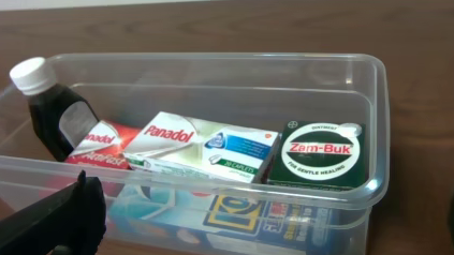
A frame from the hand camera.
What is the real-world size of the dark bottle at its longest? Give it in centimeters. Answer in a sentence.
The estimated length of the dark bottle is 8.5 cm.
